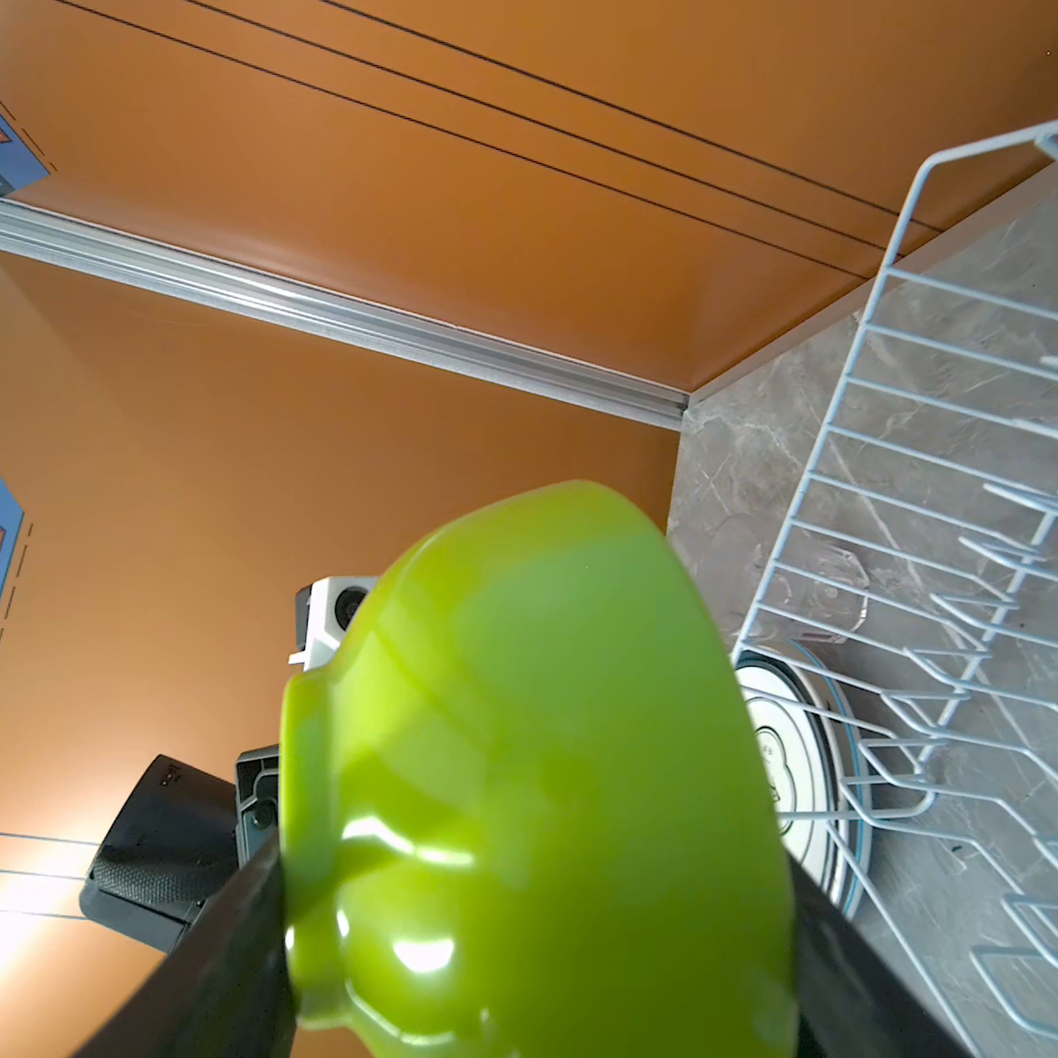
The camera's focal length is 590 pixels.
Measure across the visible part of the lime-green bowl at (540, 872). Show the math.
Actual size ≈ 6.5 cm
Edges: (283, 783), (761, 767)
Apparent size = √((761 - 283)² + (783 - 767)²) = 478 px
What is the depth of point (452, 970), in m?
0.07
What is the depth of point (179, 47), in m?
0.42
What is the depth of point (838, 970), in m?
0.06
